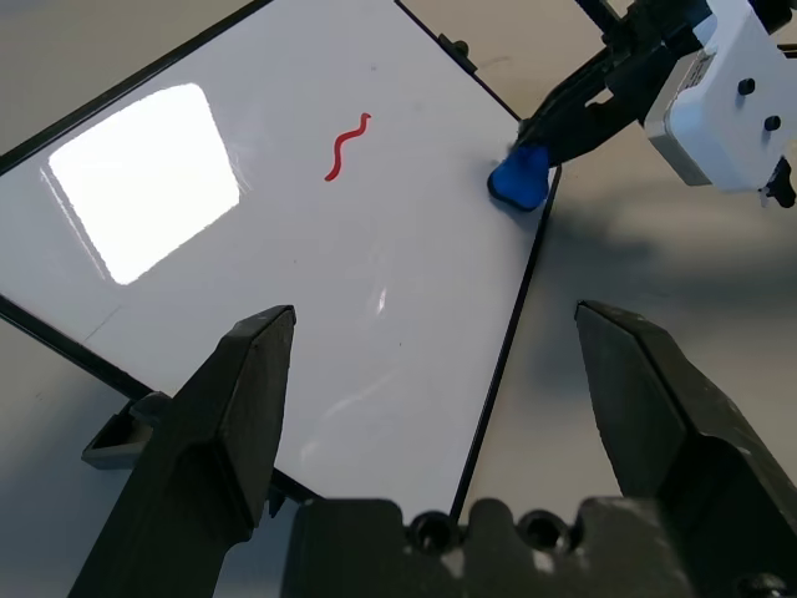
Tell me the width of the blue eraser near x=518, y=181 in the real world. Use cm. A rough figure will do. 4 centimeters
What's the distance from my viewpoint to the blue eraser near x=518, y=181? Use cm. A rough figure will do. 30 centimeters
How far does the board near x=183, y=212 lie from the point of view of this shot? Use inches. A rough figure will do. 7 inches
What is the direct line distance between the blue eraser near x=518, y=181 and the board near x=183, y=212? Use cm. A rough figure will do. 19 centimeters
